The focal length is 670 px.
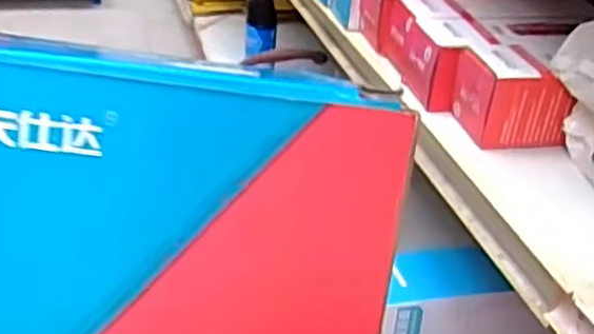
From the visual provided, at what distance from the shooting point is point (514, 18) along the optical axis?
843 millimetres

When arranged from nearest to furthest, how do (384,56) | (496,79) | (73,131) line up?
(73,131)
(496,79)
(384,56)

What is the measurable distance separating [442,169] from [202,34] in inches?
58.24

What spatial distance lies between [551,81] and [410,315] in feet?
1.005

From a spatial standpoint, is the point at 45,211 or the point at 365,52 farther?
the point at 365,52

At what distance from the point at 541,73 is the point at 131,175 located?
635 millimetres

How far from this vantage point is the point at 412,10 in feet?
2.817

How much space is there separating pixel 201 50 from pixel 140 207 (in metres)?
1.900

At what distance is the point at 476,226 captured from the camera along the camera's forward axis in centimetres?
64.1

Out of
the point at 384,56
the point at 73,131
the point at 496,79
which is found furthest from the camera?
the point at 384,56

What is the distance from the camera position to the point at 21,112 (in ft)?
0.458

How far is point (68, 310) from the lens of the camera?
0.147 meters

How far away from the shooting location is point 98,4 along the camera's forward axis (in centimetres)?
250.1

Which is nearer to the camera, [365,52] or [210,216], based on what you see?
[210,216]

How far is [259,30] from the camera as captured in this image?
1371mm

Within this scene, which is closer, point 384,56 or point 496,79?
point 496,79

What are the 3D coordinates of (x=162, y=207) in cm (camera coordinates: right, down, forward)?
(-2.9, 0.9, 14.7)

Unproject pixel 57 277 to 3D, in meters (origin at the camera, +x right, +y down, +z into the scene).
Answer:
(-0.052, 0.024, 0.146)

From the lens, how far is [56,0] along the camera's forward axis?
2.472 meters

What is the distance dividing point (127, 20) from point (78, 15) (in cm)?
17.4

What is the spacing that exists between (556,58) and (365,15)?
320 mm

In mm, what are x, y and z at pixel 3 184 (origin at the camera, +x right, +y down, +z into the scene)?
(-62, 4, 143)

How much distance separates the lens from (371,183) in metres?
0.162
